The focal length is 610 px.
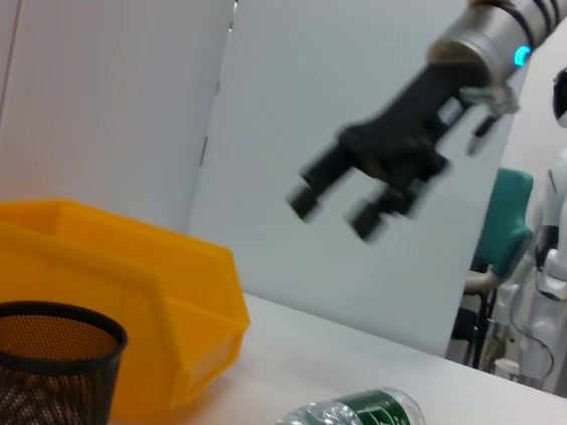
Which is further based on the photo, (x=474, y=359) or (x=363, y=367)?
(x=474, y=359)

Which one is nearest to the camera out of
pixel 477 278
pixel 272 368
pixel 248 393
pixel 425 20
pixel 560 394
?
pixel 248 393

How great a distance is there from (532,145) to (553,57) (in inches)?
14.28

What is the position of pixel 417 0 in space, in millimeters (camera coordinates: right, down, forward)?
(174, -276, 800)

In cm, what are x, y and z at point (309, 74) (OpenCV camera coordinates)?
(3.6, -19.1, 84.8)

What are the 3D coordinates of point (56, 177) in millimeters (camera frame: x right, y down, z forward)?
(-218, -34, 595)

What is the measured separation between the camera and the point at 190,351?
1.813ft

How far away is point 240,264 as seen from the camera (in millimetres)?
898

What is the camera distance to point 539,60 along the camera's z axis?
2.459m

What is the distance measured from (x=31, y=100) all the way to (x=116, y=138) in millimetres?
148

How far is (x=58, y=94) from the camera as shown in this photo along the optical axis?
0.562 meters

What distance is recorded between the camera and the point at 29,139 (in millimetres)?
542

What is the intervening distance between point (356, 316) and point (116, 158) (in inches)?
15.49

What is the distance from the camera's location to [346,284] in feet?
2.808

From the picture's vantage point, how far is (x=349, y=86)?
834mm

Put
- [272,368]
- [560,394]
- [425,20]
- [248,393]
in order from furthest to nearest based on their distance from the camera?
[560,394], [425,20], [272,368], [248,393]

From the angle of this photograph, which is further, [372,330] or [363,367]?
[372,330]

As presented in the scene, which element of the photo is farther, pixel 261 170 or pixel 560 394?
pixel 560 394

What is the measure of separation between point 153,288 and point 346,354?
0.355 metres

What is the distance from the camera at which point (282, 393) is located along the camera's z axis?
58.0cm

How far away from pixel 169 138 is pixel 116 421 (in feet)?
1.362

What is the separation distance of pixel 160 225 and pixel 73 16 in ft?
1.129

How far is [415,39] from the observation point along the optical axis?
805 mm
